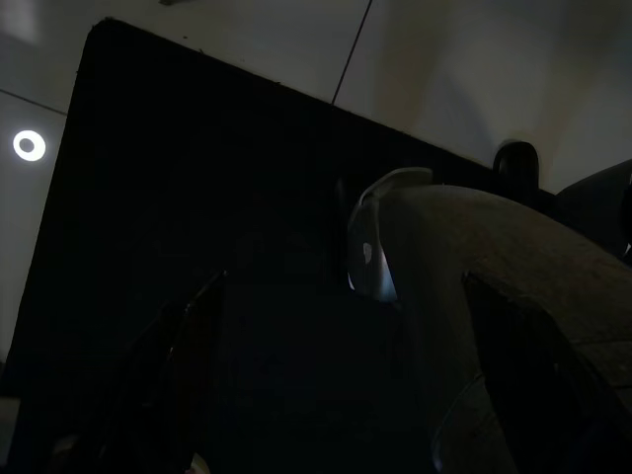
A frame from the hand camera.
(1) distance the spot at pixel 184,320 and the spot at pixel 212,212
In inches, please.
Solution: 19.0 inches.
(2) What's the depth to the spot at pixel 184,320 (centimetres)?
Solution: 8.2 centimetres.
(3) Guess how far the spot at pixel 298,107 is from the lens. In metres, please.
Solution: 0.556 metres.
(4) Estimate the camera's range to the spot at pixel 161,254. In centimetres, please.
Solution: 54.5 centimetres.
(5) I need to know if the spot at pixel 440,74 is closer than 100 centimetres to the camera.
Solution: Yep.
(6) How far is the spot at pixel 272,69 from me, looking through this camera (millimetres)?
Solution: 537 millimetres.
